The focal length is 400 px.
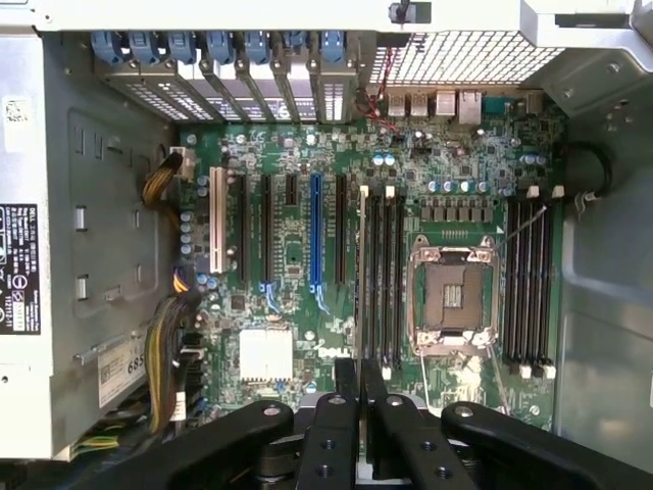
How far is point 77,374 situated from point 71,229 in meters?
0.080

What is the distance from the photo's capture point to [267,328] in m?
0.338

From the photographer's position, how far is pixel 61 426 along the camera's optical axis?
209mm

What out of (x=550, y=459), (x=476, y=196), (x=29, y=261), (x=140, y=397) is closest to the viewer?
(x=550, y=459)

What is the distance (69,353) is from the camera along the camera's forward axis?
0.694 feet

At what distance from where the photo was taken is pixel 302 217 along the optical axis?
0.338 metres

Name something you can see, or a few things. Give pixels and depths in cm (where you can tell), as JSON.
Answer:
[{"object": "ram", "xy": [359, 266]}, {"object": "empty processor socket", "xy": [453, 295], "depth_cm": 33.8}]

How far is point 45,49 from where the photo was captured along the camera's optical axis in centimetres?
18.8

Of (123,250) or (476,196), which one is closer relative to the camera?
(123,250)

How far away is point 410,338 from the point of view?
1.113ft

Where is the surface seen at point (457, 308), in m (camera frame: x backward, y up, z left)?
(-0.338, -0.050, -0.111)

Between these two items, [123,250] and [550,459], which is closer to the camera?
[550,459]

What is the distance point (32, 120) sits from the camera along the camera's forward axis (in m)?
0.189

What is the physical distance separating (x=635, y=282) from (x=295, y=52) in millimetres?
253

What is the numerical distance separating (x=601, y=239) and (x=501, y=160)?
96 mm

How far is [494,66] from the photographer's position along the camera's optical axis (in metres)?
0.256

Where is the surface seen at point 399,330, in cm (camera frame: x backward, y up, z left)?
(-33.7, -6.8, -6.2)

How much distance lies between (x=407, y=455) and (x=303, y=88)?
0.745ft
